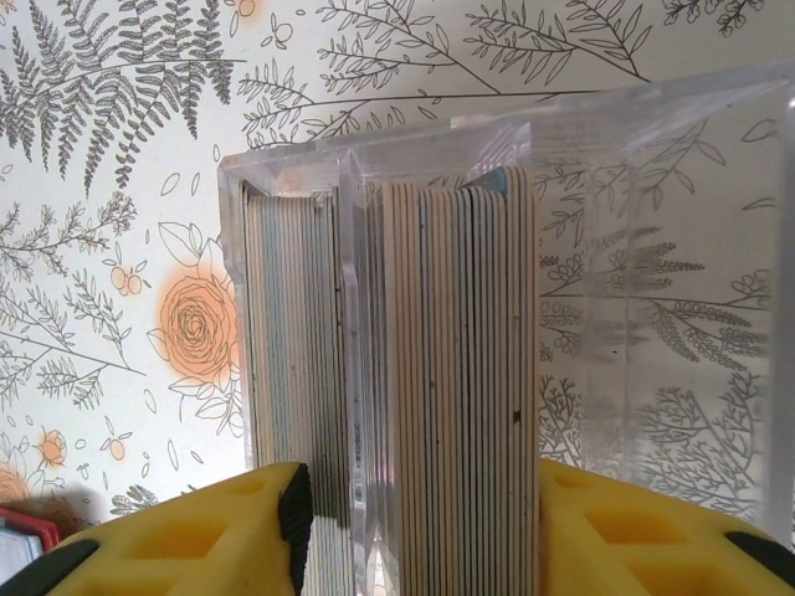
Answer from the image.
With respect to the gripper, is the red holder at <19, 529> located on the left or on the right?
Answer: left
How should the jaws travel relative to themselves to get to the credit cards at <454, 349>? Give it in inches.
Answer: 0.3 right, then 1.3 up, then 0.3 back
From the fingertips, how far forward (along the gripper axis) is the red holder at <19, 529>? Give it in inches. Leave out the unit.
Answer: 3.7
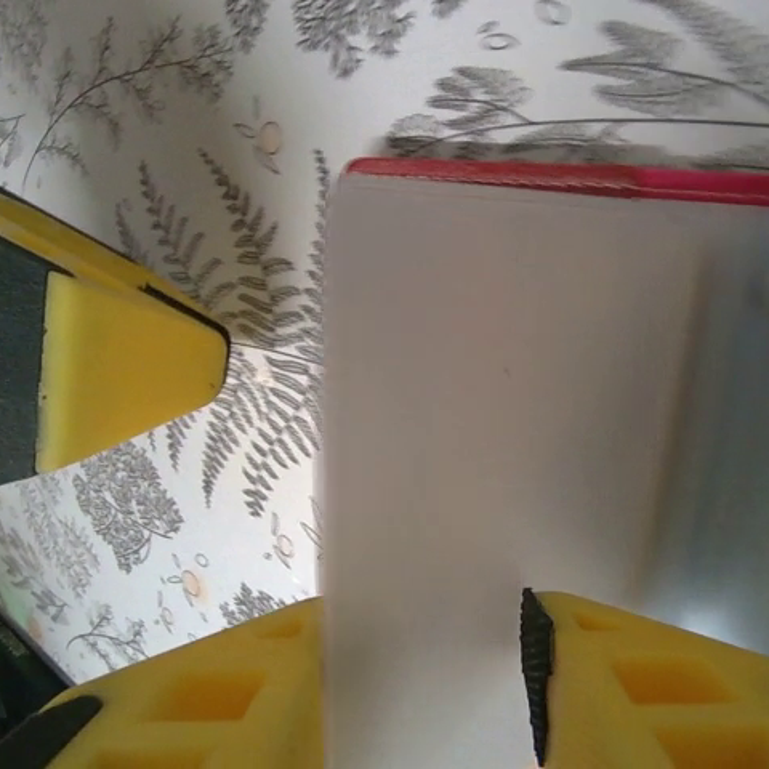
How should the jaws travel relative to themselves to get to the pale card at <475, 401>? Give it in inches.
Answer: 0.3 right, then 0.7 up, then 1.5 forward
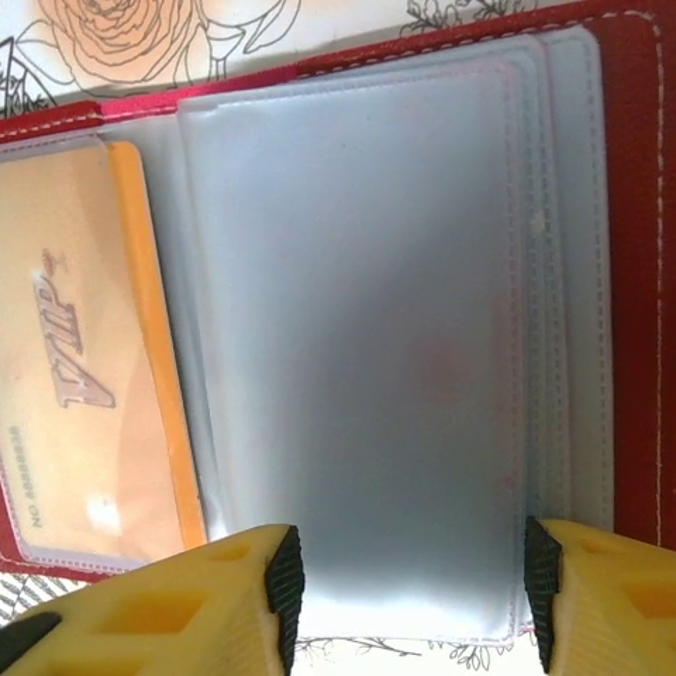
How should the jaws travel relative to themselves to get to the yellow plastic credit card at <66, 354>? Give it in inches.
Answer: 2.8 left, then 0.8 up, then 1.3 forward
